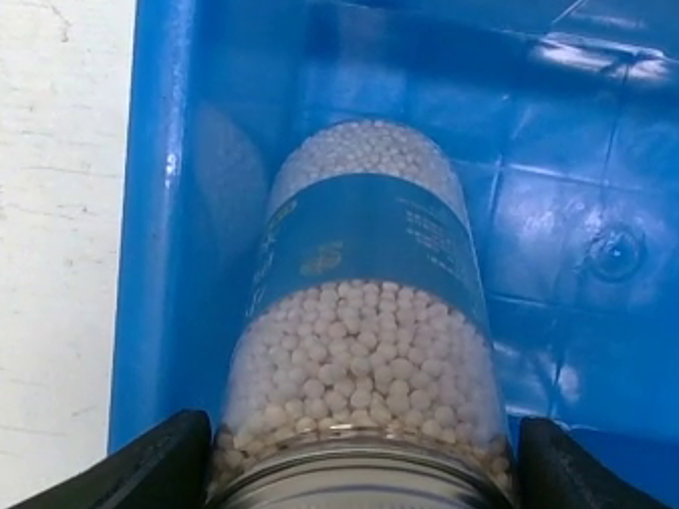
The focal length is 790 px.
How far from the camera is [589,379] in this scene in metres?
0.263

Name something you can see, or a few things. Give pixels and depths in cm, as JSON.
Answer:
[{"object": "blue bin", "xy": [164, 157], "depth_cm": 16.4}, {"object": "silver-capped shaker", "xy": [357, 308], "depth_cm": 14.3}]

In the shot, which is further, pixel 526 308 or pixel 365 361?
pixel 526 308

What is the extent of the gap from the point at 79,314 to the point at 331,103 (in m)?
0.114

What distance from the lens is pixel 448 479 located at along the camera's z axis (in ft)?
0.363

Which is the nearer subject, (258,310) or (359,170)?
(258,310)

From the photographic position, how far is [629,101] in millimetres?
248

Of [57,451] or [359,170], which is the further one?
[57,451]

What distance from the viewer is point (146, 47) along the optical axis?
0.527ft

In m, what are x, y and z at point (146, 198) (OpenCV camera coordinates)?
(-0.039, -0.011, 0.165)

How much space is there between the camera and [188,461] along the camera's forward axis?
0.430 feet

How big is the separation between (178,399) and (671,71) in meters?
0.177

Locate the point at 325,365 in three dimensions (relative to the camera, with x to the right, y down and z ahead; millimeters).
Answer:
(-2, 19, 131)

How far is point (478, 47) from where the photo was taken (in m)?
0.250

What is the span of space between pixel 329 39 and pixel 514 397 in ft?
0.435

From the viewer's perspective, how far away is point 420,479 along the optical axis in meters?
0.109

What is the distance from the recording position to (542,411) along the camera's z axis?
0.875ft

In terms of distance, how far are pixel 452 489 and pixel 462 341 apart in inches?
1.52
